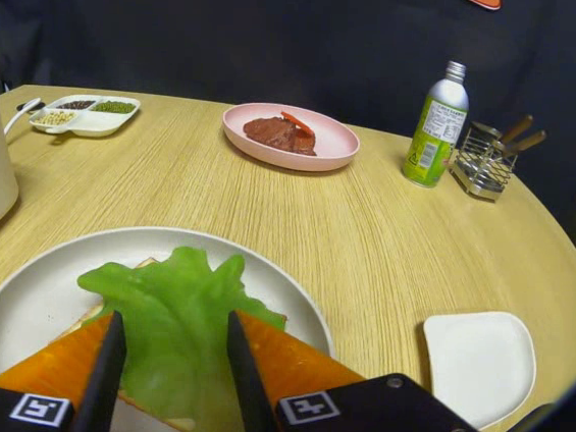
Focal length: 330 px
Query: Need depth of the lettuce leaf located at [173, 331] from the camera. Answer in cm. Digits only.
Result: 14.6
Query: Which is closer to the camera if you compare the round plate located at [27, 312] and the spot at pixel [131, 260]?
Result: round plate located at [27, 312]
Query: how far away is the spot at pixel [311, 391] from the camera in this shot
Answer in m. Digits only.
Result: 0.089
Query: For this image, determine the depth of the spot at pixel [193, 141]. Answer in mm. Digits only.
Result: 463
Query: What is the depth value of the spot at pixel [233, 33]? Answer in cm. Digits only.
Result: 61.5
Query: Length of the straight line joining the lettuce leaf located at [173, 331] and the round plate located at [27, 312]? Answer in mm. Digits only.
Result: 99
